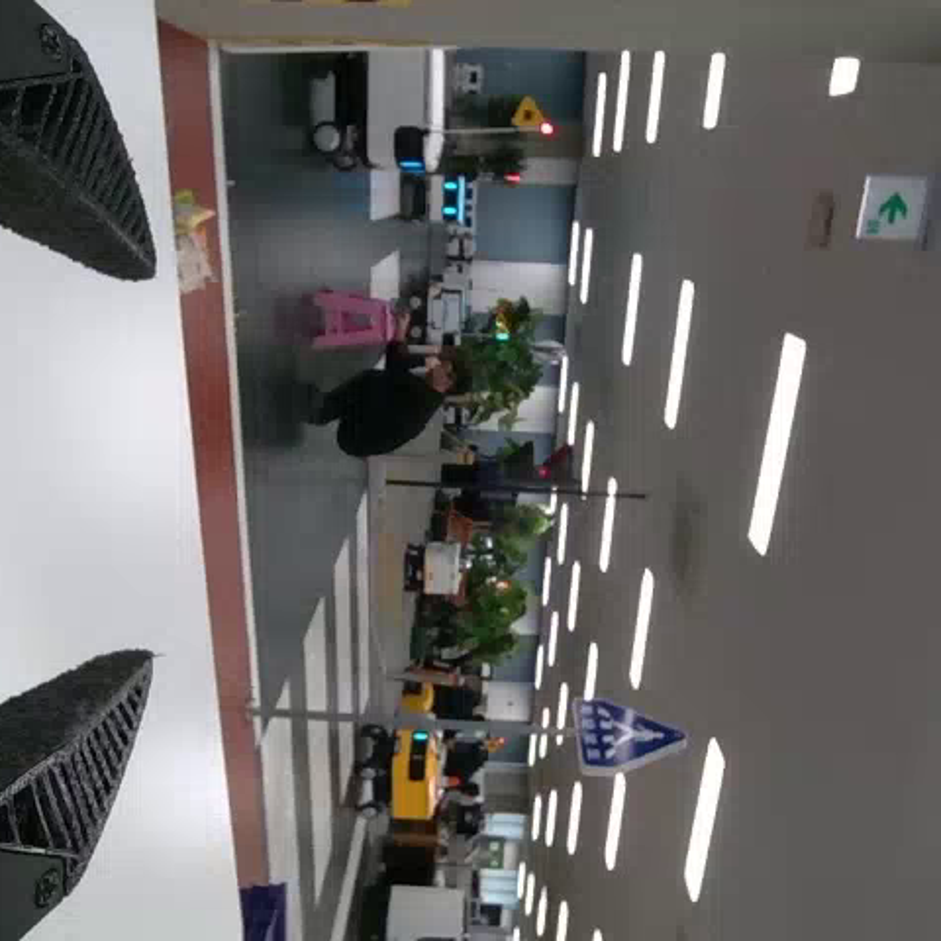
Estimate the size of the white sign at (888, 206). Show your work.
True span ≈ 23.2 cm
Endpoints: (860, 205), (923, 209)
Apparent span = sqrt((923 - 860)^2 + (209 - 205)^2) = 63 px
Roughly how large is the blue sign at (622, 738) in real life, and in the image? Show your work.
True span ≈ 49.6 cm
Endpoints: (575, 738), (685, 738)
Apparent span = 685 - 575 = 110 px
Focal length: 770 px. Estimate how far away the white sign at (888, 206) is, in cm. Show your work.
Distance from the camera = focal length * true span / apparent span = 770 * 23.2 / 63 = 283.6 cm
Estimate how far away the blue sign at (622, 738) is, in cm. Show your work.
Distance from the camera = focal length * true span / apparent span = 770 * 49.6 / 110 = 347.2 cm
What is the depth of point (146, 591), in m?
0.56
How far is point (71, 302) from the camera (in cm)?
44.2
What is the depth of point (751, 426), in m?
4.83
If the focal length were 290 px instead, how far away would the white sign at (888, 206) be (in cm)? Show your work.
Distance from the camera = focal length * true span / apparent span = 290 * 23.2 / 63 = 106.8 cm
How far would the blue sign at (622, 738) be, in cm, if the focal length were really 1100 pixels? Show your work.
Distance from the camera = focal length * true span / apparent span = 1100 * 49.6 / 110 = 496.0 cm
